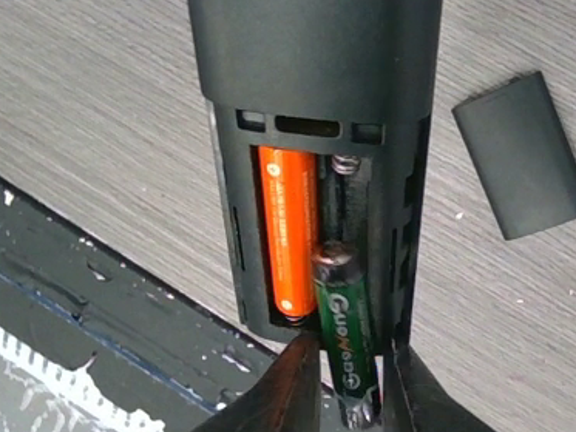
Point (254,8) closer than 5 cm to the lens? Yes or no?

no

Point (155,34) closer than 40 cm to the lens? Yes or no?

yes

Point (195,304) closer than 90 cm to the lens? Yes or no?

yes

